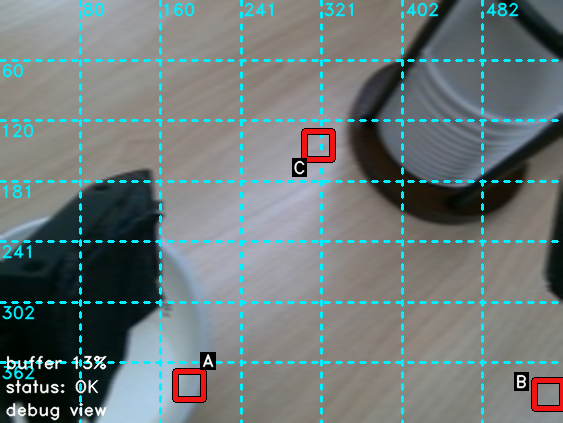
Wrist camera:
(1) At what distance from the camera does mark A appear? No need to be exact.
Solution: approximately 22 cm
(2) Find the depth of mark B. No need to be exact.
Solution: approximately 24 cm
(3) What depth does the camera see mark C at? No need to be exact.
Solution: approximately 28 cm
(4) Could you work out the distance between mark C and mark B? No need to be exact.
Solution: approximately 17 cm
